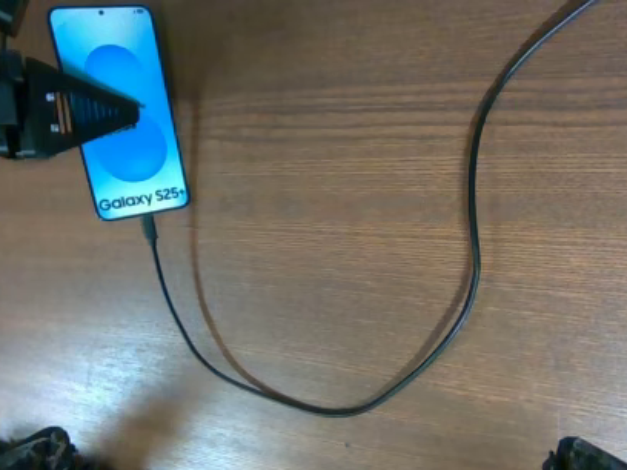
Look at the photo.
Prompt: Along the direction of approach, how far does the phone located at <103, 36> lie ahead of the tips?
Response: Approx. 340 millimetres

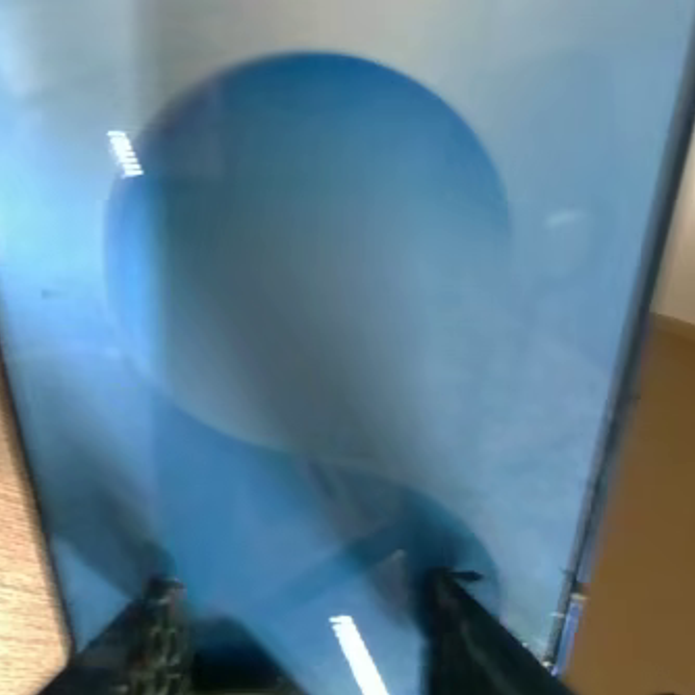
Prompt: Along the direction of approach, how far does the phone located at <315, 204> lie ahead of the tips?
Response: Approx. 6 millimetres

